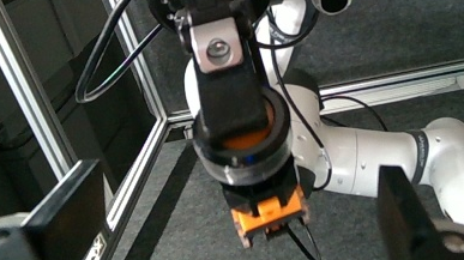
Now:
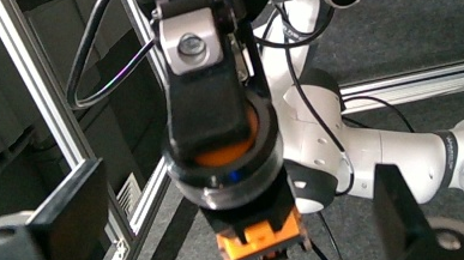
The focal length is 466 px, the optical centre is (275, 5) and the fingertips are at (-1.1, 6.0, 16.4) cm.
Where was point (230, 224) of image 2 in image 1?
[247, 199]
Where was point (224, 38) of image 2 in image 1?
[244, 43]
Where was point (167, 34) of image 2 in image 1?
[198, 38]
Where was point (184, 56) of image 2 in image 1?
[211, 58]
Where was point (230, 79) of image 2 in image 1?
[250, 78]
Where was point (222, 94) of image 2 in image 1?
[244, 89]
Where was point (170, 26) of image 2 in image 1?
[200, 32]
